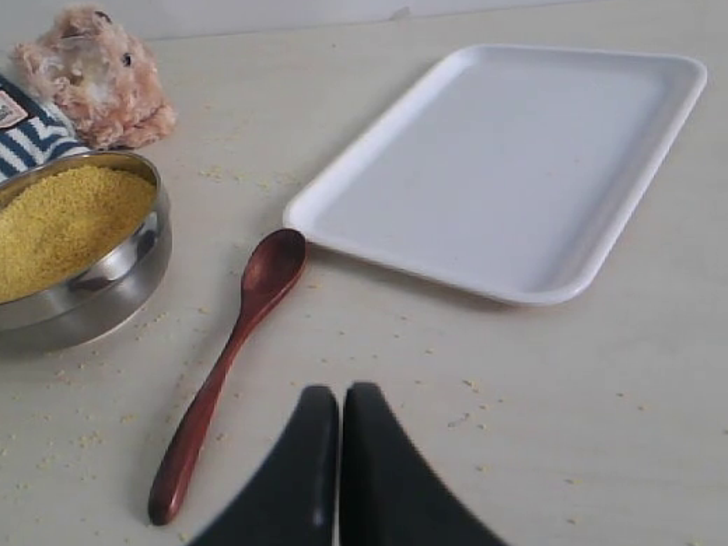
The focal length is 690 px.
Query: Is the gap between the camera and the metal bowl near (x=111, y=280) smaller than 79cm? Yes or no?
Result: Yes
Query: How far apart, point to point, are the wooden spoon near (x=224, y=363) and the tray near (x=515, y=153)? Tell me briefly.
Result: Close to 24cm.
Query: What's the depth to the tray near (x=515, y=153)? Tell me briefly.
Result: Approximately 45cm.
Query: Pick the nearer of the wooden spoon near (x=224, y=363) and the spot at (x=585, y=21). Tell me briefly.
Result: The wooden spoon near (x=224, y=363) is closer to the camera.
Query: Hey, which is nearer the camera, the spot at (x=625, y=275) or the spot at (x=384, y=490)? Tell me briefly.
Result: The spot at (x=384, y=490), it seems.
